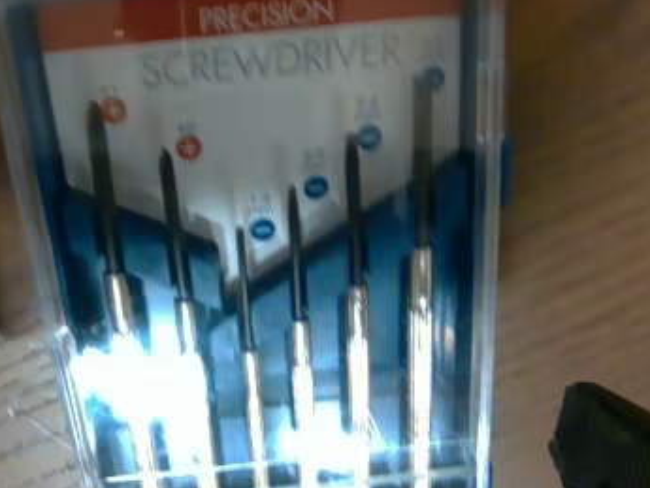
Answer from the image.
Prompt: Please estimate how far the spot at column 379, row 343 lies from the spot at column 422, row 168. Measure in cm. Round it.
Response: ~3 cm.

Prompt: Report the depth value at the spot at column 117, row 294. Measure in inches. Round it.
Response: ~4 in.

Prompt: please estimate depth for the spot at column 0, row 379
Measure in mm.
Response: ~111 mm.

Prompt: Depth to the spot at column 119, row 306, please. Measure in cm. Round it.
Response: ~10 cm.

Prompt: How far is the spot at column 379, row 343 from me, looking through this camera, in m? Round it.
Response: ~0.11 m.

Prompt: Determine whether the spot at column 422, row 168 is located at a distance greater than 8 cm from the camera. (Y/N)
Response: Y.

